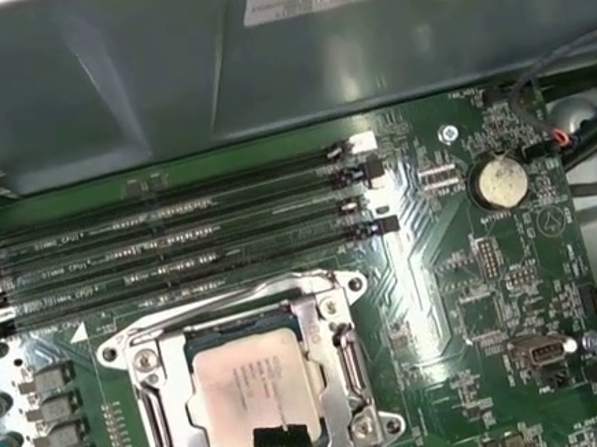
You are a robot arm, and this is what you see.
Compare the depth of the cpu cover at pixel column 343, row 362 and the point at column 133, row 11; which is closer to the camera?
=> point at column 133, row 11
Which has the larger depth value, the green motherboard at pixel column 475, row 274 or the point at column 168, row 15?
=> green motherboard at pixel column 475, row 274
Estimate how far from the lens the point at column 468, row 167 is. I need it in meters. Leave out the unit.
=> 0.221
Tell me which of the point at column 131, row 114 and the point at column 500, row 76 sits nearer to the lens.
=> point at column 131, row 114
